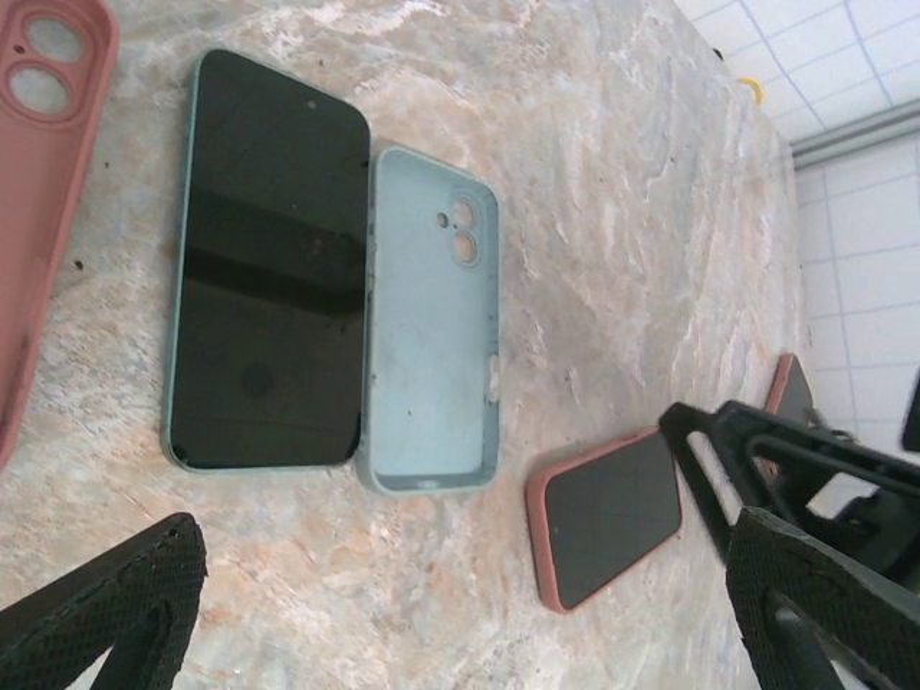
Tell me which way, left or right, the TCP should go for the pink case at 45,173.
Left
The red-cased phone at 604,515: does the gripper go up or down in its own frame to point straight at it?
Down
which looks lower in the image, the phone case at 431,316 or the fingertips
The fingertips
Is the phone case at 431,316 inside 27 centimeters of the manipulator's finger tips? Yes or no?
Yes
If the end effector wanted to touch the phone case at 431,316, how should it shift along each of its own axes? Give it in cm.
Left 1.4 centimeters / down 3.4 centimeters / forward 16.9 centimeters
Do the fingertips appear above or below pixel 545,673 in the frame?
Above
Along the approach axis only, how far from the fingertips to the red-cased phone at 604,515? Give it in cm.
16.8 centimeters
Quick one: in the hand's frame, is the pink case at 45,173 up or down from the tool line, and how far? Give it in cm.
Up 4.4 centimeters
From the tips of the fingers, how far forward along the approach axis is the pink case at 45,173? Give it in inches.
3.7 inches
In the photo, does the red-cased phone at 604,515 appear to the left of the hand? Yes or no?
No
